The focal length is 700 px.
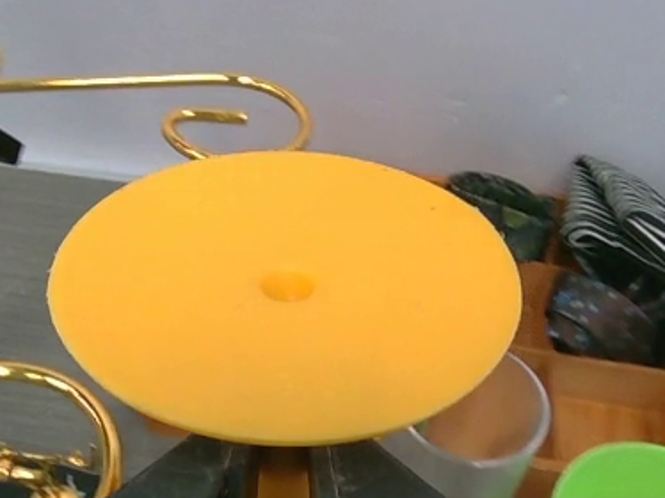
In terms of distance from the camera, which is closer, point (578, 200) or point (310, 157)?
point (310, 157)

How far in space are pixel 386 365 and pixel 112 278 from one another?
4.5 centimetres

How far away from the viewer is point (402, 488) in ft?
0.282

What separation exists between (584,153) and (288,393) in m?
0.540

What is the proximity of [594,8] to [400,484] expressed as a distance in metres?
0.495

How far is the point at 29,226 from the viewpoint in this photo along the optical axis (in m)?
0.590

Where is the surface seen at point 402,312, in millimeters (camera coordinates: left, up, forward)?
(-11, -10, 109)

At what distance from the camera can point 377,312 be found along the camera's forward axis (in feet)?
0.359

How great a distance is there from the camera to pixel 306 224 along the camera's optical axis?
0.127 m

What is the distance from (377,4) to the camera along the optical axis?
20.76 inches

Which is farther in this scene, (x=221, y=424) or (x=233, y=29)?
(x=233, y=29)

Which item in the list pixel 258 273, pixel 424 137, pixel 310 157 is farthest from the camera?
pixel 424 137

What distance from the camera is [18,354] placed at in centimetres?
49.2

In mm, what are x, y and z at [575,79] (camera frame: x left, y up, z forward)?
(-180, 126, 544)

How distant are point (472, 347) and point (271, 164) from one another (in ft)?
0.195

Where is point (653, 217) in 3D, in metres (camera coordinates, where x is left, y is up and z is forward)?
(-0.207, 0.019, 0.464)

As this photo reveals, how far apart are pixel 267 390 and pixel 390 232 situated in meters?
0.043

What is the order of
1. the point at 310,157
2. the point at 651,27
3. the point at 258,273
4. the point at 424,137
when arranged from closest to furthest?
the point at 258,273
the point at 310,157
the point at 651,27
the point at 424,137

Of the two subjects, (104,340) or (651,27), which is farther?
(651,27)

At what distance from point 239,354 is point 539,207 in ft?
1.485

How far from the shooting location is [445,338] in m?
0.105

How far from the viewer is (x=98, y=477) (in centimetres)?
40.7

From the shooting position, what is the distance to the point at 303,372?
99mm
